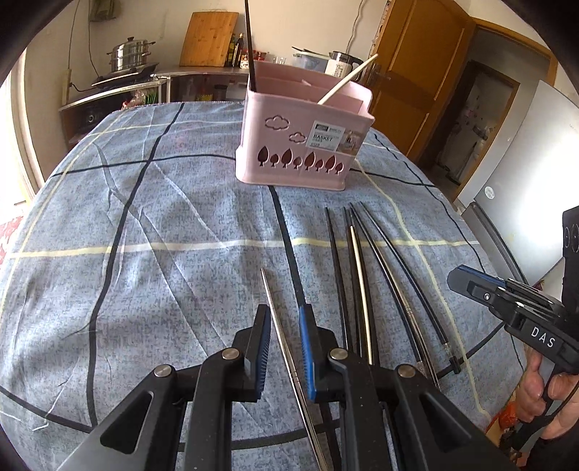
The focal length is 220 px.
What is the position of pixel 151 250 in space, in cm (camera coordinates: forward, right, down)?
(16.5, -11.6, -0.3)

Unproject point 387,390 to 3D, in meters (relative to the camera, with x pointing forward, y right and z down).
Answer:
(0.062, 0.035, 0.048)

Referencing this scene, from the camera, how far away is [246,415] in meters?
0.111

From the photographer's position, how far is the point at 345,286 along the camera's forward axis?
19.2 centimetres

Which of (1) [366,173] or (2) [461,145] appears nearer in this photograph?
(1) [366,173]

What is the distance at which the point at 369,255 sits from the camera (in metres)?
0.222

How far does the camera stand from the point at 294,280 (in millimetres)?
183

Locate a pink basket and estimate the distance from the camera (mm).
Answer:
(300, 145), 228 mm

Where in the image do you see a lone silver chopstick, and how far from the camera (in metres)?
(283,344), 0.148 metres

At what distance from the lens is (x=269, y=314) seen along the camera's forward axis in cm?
11.3

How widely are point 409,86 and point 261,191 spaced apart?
5.298ft

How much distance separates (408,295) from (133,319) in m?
0.245

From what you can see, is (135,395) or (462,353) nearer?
(135,395)

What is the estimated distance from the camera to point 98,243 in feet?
0.506

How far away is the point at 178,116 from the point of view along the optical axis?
354mm

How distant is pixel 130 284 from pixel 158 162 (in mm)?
182

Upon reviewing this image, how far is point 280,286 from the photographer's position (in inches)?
6.96

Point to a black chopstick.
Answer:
(249, 43)

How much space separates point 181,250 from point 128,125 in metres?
0.372

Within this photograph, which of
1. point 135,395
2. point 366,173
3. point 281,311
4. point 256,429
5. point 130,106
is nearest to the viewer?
point 135,395
